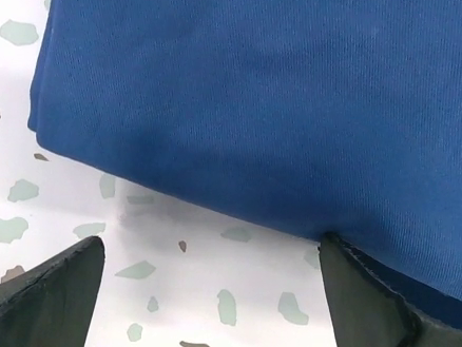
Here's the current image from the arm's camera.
How far away along the pointing direction is the cloth at pixel (x=348, y=75) from the gripper fingertips? -> ~2.5 centimetres
Left/right offset of the cloth at pixel (x=348, y=75) with respect to the end effector? -> Right by 4.3 centimetres
